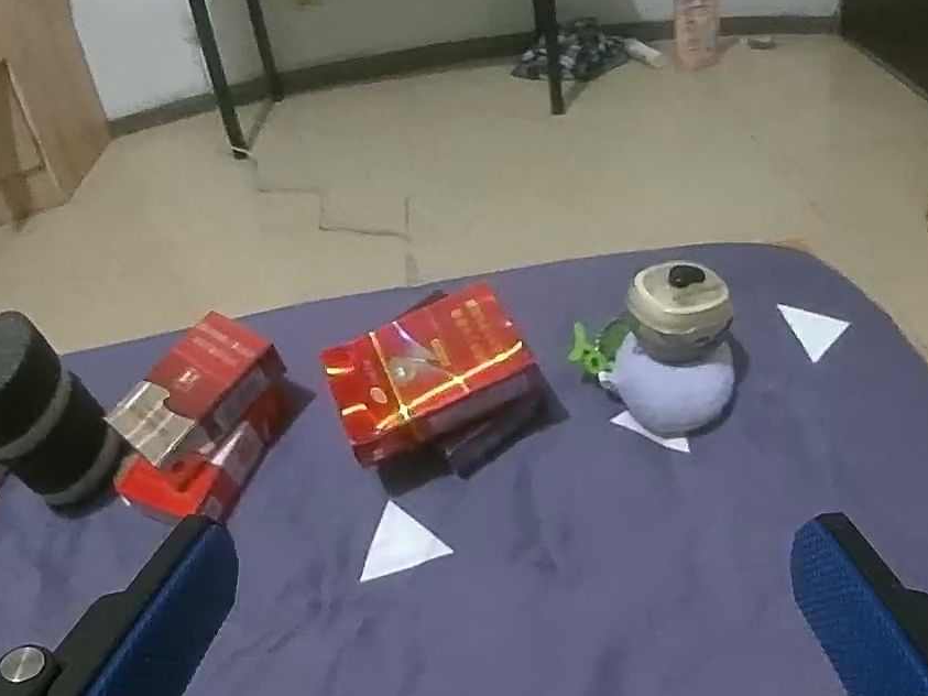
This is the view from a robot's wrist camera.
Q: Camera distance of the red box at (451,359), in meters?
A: About 0.335 meters
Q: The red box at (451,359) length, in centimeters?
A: About 9.6 centimeters
